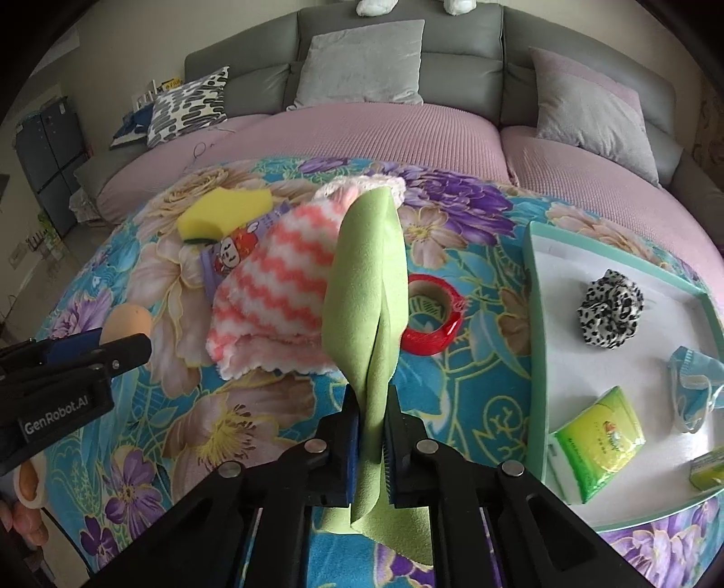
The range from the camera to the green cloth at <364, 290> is 97mm.
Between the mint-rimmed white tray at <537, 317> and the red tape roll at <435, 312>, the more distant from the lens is the red tape roll.
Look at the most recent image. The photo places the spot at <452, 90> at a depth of 600mm.
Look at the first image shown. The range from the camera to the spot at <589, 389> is 139mm.
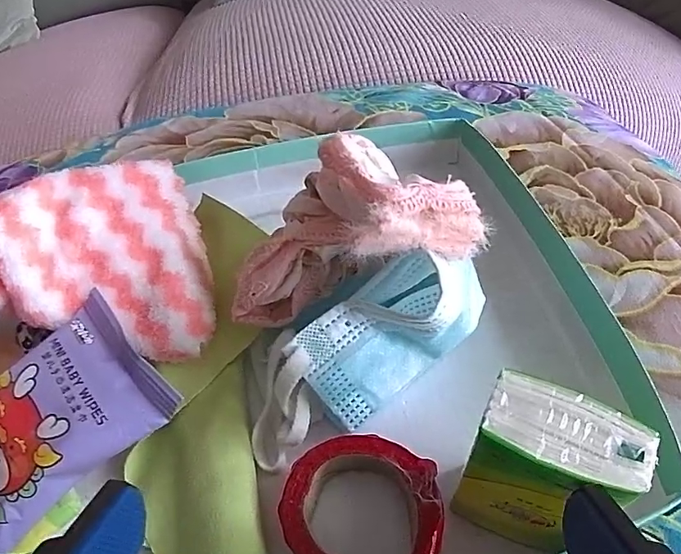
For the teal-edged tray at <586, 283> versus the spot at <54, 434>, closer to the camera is the spot at <54, 434>.
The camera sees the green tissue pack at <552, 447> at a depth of 106mm.
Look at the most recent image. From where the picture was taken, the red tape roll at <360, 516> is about 157mm away.
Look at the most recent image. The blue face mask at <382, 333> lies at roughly 168mm from the camera.
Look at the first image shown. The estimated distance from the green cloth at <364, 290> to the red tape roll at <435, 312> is 103mm.
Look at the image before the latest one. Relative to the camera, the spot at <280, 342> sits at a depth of 164mm.
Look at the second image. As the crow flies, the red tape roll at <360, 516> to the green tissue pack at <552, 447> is 79mm.
